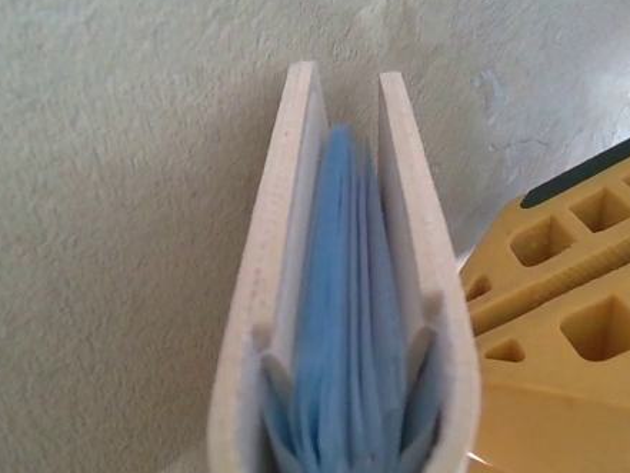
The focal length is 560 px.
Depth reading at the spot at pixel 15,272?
71 mm
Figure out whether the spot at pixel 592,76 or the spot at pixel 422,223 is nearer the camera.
The spot at pixel 422,223
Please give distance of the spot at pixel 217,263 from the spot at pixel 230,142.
20 mm
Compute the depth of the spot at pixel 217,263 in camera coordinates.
91 mm
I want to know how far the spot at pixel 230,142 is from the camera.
86 mm
